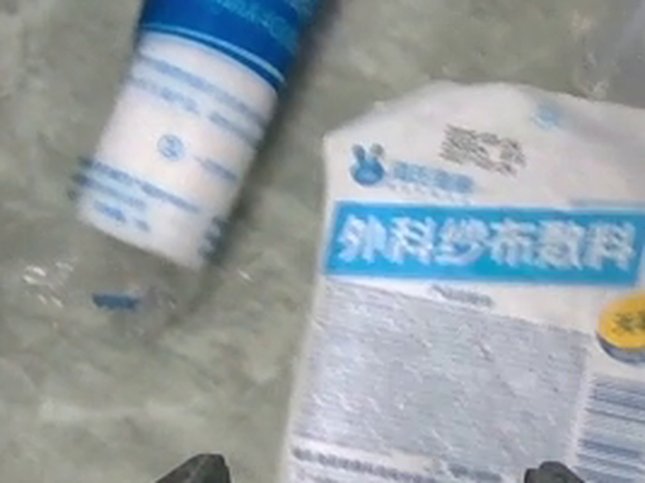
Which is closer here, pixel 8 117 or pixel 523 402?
pixel 523 402

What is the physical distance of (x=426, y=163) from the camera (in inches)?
8.58

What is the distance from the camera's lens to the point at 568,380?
206mm

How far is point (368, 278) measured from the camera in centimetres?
21.5

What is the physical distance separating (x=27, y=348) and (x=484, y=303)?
11.2 centimetres

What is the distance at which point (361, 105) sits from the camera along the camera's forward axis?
0.240 m

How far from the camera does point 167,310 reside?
229mm

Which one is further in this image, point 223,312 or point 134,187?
point 223,312

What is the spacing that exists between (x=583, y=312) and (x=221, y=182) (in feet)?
0.282

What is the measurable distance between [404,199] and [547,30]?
6.1 centimetres

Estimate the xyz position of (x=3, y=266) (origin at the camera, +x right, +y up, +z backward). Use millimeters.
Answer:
(-77, -7, -240)

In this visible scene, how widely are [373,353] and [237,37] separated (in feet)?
0.244

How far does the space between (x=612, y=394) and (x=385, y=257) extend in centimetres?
5.9

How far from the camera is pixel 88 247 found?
0.777ft

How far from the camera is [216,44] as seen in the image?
0.697 feet

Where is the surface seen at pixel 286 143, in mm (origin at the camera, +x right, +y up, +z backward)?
(-8, 23, -240)

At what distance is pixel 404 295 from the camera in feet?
0.701

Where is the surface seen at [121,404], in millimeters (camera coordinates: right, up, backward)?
(-49, -40, -234)

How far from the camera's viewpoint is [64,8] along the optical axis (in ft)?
0.813

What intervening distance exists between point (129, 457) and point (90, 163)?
0.071 metres
